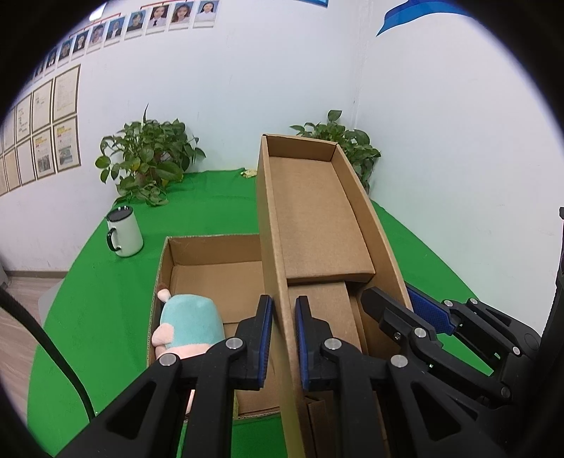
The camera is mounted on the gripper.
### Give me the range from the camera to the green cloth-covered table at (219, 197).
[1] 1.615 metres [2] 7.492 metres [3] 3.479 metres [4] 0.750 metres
[4] 0.750 metres

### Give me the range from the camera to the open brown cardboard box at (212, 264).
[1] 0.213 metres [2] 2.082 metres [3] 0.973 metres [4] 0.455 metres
[4] 0.455 metres

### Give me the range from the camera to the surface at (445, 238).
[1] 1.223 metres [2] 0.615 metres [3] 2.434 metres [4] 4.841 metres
[2] 0.615 metres

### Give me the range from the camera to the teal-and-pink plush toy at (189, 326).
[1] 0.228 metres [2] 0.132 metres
[1] 0.228 metres

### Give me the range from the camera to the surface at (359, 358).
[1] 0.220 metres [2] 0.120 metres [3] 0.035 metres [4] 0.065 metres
[4] 0.065 metres

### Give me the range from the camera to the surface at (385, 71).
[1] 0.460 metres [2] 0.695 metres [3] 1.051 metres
[2] 0.695 metres

